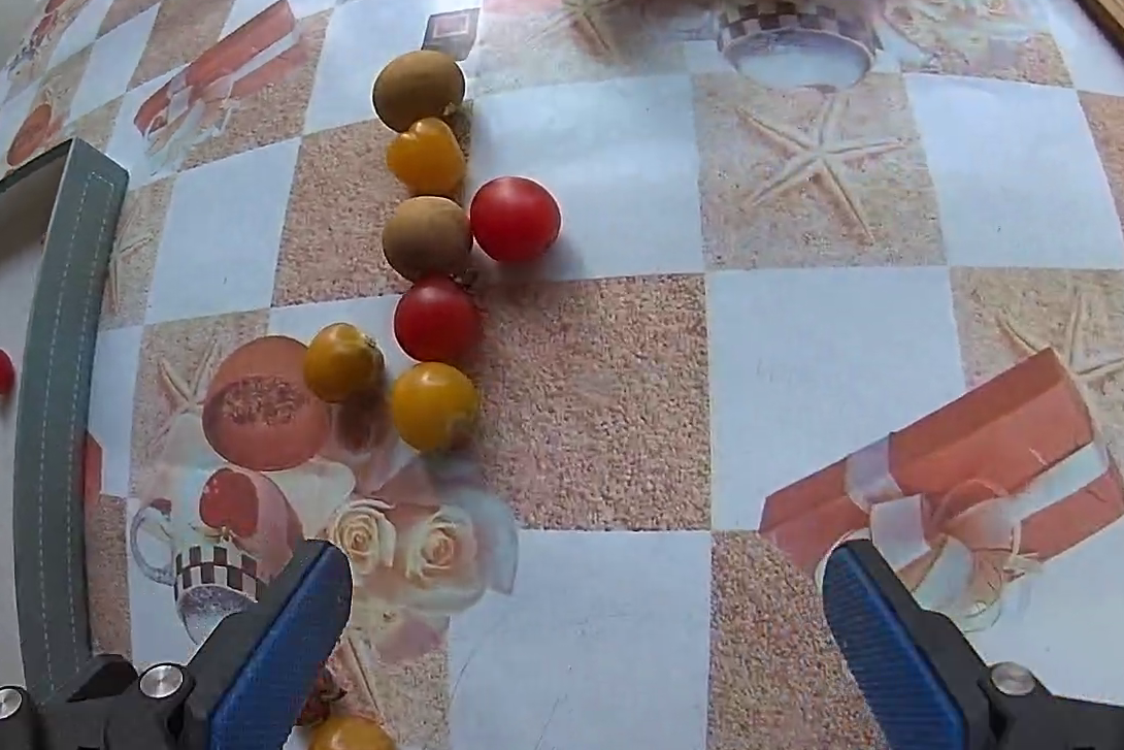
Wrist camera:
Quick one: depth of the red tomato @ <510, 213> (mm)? 152 millimetres
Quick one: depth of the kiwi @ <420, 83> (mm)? 163 millimetres
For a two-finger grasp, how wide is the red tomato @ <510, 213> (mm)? 23 millimetres
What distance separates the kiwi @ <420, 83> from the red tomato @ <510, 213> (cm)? 5.3 centimetres
